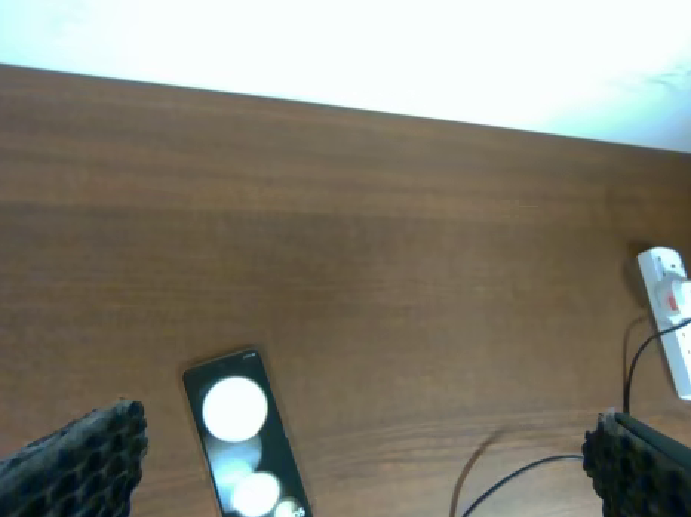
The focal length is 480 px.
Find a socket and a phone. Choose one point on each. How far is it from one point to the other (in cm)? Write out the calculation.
Socket: pixel (688, 350), depth ≈ 63.4 cm
Phone: pixel (246, 448), depth ≈ 42.4 cm
Gap in the image plane ≈ 53.1 cm
Depth gap = 63.4 - 42.4 = 21.0 cm
Distance = √(gap in the image plane² + depth gap²) = √(53.1² + 21.0²) = 57.1 cm
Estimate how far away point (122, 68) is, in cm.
49.9
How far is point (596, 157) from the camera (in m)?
0.749
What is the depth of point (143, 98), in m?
0.512
